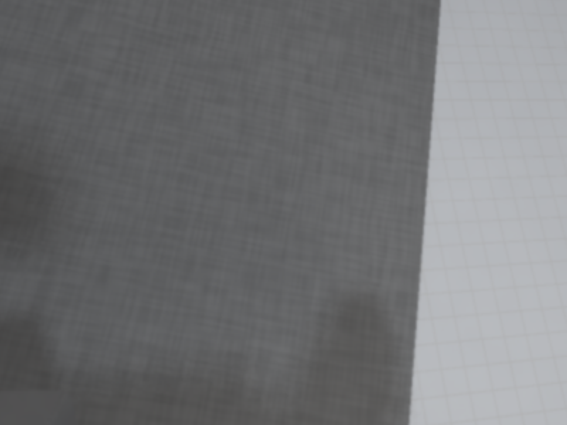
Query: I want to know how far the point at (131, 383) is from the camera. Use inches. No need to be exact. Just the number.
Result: 7
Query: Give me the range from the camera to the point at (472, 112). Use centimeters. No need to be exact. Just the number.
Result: 24
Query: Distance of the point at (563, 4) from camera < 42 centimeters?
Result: Yes.
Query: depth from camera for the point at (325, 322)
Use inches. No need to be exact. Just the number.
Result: 8
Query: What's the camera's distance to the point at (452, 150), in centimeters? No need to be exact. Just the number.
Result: 24
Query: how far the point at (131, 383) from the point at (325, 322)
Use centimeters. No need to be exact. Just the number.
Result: 7
